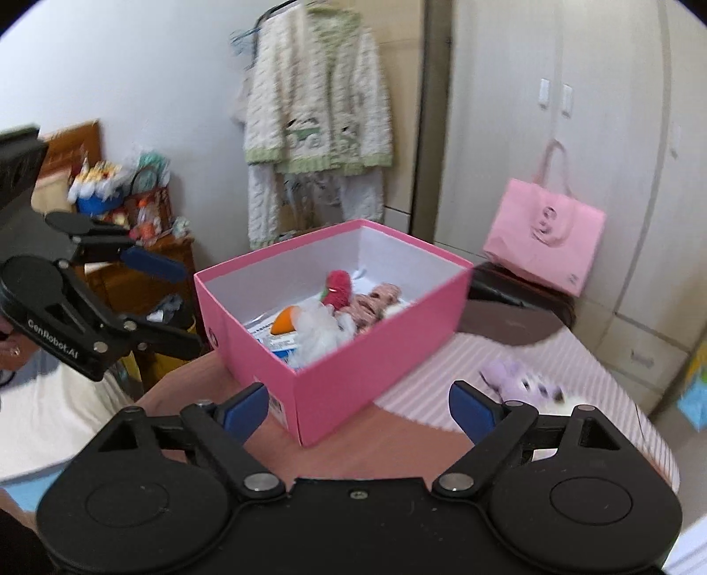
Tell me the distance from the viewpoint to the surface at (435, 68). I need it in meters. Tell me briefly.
The camera is separated from the surface at (435, 68) by 0.994m.
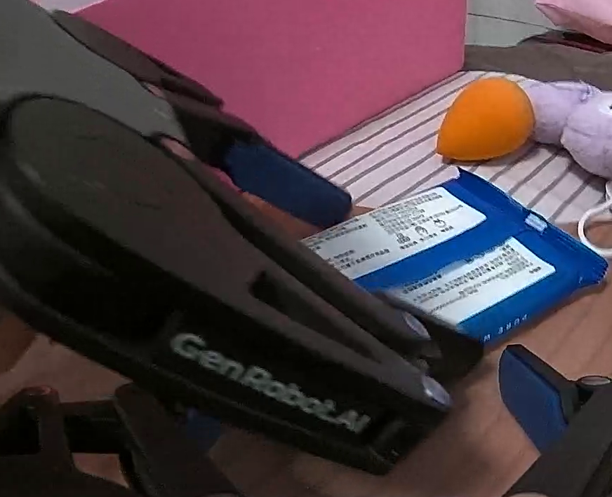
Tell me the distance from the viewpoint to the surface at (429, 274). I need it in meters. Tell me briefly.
The camera is separated from the surface at (429, 274) by 0.173m.
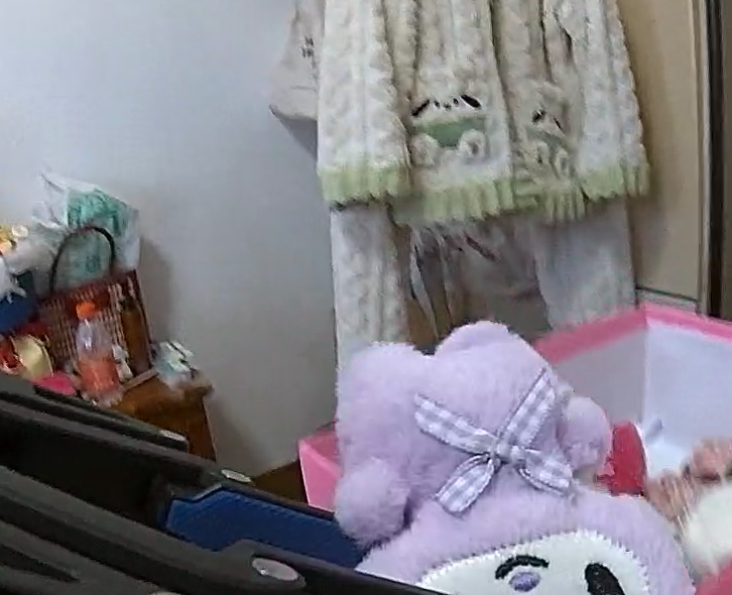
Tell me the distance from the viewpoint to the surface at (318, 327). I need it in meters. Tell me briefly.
The camera is separated from the surface at (318, 327) by 1.799m.
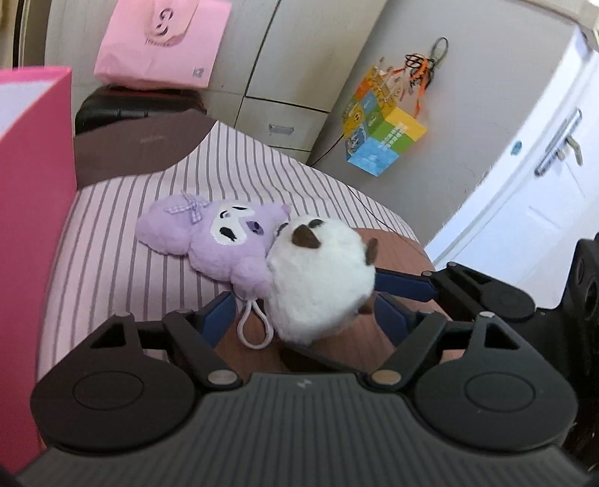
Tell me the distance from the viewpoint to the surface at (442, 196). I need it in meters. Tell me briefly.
The camera is separated from the surface at (442, 196) by 0.577m.
